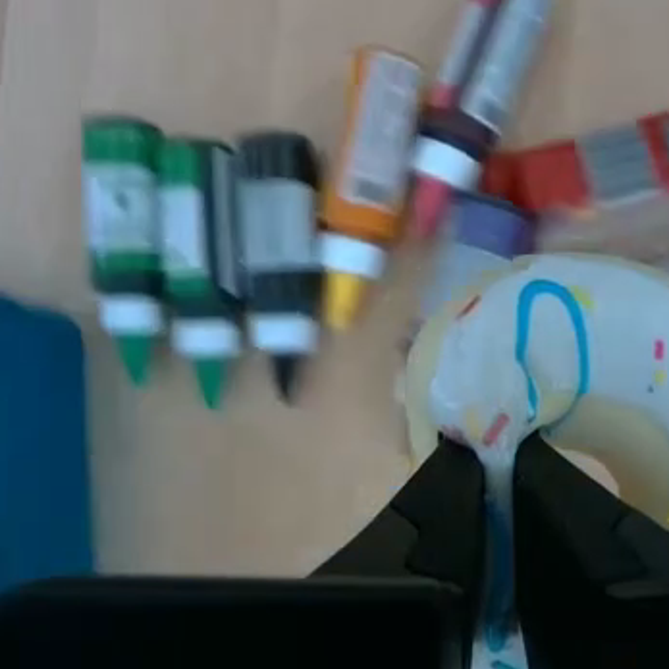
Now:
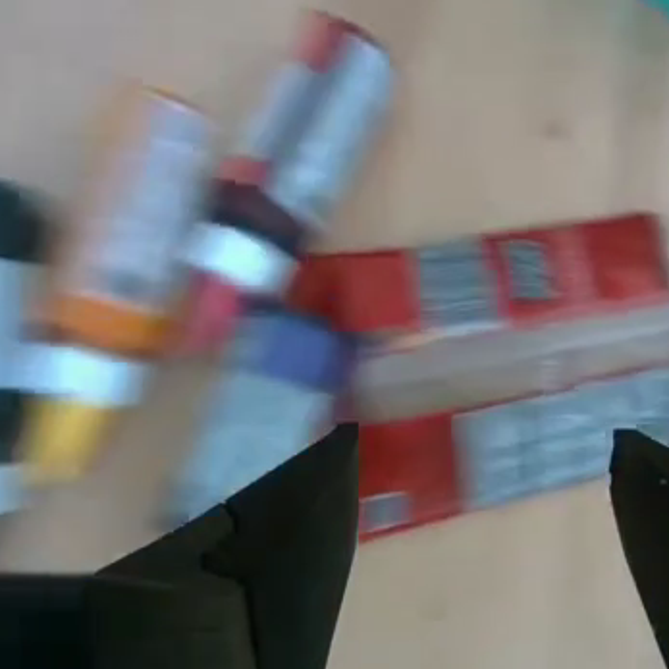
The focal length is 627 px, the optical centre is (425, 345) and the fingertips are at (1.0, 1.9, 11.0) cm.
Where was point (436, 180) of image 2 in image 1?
[600, 76]
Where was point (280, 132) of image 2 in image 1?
[466, 61]
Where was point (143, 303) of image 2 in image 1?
[384, 204]
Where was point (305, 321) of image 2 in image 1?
[492, 205]
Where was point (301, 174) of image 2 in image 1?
[481, 92]
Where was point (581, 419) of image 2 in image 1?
out of view
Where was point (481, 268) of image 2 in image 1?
[639, 147]
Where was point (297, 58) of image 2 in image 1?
out of view
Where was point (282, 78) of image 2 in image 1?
[467, 16]
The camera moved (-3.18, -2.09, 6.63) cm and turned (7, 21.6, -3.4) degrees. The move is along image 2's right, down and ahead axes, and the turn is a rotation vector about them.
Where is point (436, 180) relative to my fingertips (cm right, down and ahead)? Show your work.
In image 1: (600, 76)
Lens distortion: small
Corrected for the turn = (600, 76) rotated by (-7, -21.6, 3.4) degrees = (369, 174)
Shift in x = 369 - 436 = -67 px
Pixels from centre = 369 - 425 = -56 px
Depth = (focal length * move right - pixels from centre * move ahead) / shift = (627 * (-3.18) - (-56) * 6.63) / (-67) = (-1993.86 - (-371.28)) / (-67) = -1622.58 / (-67) = 24.2 cm
Right of the camera = (x - centre x) * depth / focal length = (436 - 425) * 24.2 / 627 = 0.4 cm
Down from the camera = (y - centre y) * depth / focal length = (180 - 345) * 24.2 / 627 = -6.4 cm
From the fingertips = (right, down, depth) - fingertips = (0.4, -6.4, 24.2) - (1.0, 1.9, 11.0) = (-0.6, -8.3, 13.2) cm
Is that point where the fingertips would close? no
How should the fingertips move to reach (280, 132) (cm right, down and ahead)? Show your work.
In image 1: (466, 61)
Lens distortion: small
Corrected for the turn = (466, 61) rotated by (-7, -21.6, 3.4) degrees = (242, 136)
Shift in x = 242 - 280 = -38 px
Pixels from centre = 242 - 425 = -183 px
Depth = (focal length * move right - pixels from centre * move ahead) / shift = (627 * (-3.18) - (-183) * 6.63) / (-38) = (-1993.86 - (-1213.29)) / (-38) = -780.57 / (-38) = 20.5 cm
Right of the camera = (x - centre x) * depth / focal length = (280 - 425) * 20.5 / 627 = -4.7 cm
Down from the camera = (y - centre y) * depth / focal length = (132 - 345) * 20.5 / 627 = -7.0 cm
From the fingertips = (right, down, depth) - fingertips = (-4.7, -7.0, 20.5) - (1.0, 1.9, 11.0) = (-5.7, -8.9, 9.5) cm
Is that point where the fingertips would close? no
